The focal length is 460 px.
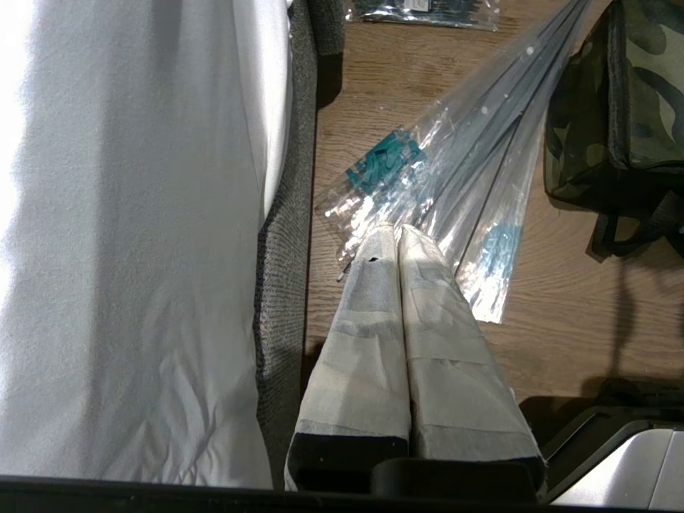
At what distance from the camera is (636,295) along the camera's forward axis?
630 mm

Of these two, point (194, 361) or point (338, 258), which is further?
point (338, 258)

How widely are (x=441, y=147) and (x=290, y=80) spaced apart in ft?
1.239

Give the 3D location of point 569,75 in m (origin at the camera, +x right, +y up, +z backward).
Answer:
(0.299, 0.238, -0.604)

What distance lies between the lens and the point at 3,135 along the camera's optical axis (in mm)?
103

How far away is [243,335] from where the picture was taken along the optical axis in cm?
25.8

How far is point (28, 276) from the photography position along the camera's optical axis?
10.6 cm

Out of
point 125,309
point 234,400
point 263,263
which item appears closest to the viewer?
point 125,309

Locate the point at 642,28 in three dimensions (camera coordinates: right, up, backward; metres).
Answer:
(0.320, 0.243, -0.487)

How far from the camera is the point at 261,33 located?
25.9cm

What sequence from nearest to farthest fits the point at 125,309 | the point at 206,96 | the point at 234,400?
the point at 125,309 < the point at 206,96 < the point at 234,400

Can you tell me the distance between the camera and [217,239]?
0.707 ft

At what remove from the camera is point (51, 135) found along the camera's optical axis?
0.366ft

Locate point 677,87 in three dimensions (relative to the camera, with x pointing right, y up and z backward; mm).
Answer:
(352, 178, -479)

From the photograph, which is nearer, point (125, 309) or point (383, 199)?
point (125, 309)

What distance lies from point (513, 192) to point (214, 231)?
52.3 cm

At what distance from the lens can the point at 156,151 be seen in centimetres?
15.4

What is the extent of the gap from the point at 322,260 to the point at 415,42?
13.78 inches

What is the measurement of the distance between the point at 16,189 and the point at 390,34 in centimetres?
67.2

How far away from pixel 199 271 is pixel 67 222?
7.9 centimetres

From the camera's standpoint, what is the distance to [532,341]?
629mm

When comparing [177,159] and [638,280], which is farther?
[638,280]
